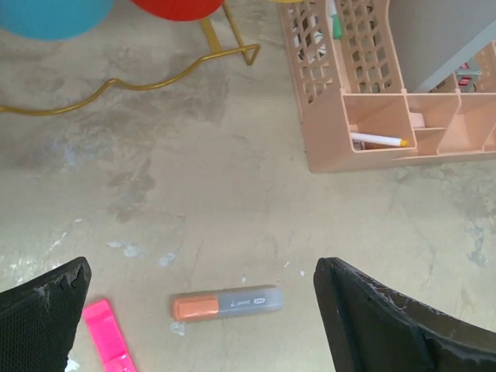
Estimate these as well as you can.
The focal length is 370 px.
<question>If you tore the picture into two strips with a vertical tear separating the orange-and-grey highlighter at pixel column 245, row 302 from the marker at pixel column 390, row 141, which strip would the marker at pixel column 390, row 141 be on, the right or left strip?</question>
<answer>right</answer>
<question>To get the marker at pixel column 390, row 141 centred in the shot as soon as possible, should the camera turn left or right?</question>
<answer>right</answer>
